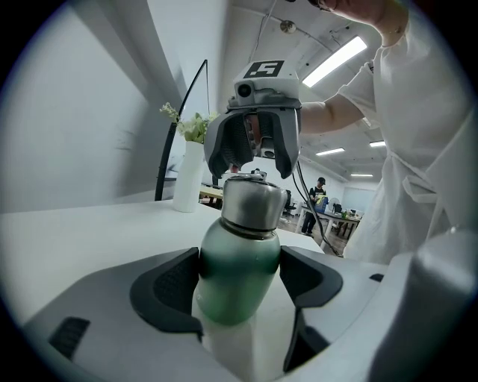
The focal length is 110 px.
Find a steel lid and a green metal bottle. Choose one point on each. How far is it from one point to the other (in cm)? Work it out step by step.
Steel lid: at (255, 202), depth ≈ 8.4 cm
Green metal bottle: at (237, 272), depth ≈ 7.7 cm
Gap in the image plane ≈ 5.7 cm
Depth gap = 8.4 - 7.7 = 0.7 cm
Straight-line distance = √(gap in the image plane² + depth gap²) = √(5.7² + 0.7²) = 5.7 cm
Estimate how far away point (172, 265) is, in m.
0.061
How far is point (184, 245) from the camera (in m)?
0.192
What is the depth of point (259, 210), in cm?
8.4
